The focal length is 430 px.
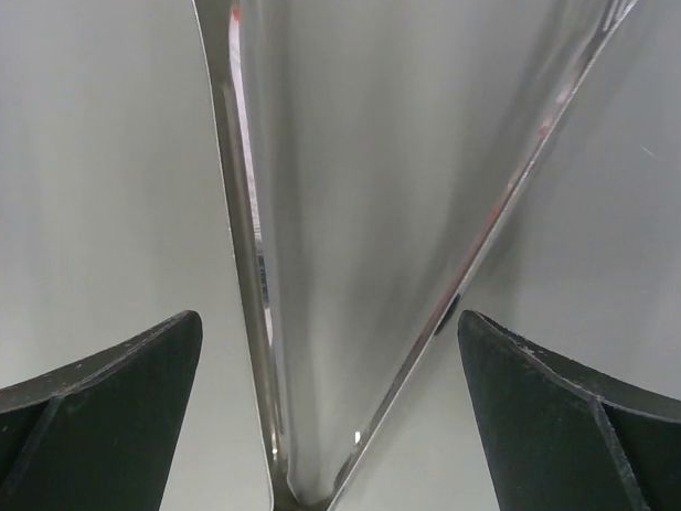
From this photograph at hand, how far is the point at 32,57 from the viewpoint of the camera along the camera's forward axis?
0.620 ft

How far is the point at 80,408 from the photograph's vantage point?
0.079 metres

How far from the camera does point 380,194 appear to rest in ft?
0.532

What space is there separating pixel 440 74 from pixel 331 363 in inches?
4.68

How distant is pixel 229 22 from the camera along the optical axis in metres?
0.164

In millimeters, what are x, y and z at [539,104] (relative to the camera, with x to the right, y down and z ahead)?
(66, -50, 143)

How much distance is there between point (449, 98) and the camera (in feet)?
0.490

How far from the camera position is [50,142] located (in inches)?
7.70

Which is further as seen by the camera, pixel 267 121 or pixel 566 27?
pixel 267 121

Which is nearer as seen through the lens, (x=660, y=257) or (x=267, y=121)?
(x=660, y=257)

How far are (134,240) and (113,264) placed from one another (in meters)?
0.018

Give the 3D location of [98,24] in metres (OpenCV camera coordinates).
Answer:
(-0.100, -0.095, 0.178)

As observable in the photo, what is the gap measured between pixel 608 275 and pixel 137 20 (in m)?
0.203

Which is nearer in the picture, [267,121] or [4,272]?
[267,121]

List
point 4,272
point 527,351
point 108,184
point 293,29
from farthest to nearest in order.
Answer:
point 4,272, point 108,184, point 293,29, point 527,351

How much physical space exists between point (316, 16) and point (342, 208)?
69 millimetres

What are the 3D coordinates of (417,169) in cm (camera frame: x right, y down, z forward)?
(2.8, -3.1, 15.7)

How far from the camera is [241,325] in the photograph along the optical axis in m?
0.189

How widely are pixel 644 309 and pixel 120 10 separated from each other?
0.745 ft

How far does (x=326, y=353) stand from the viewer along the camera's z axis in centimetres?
18.1

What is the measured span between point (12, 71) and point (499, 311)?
0.764 ft

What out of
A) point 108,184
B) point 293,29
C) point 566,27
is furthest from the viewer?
point 108,184

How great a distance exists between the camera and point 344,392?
7.20 inches
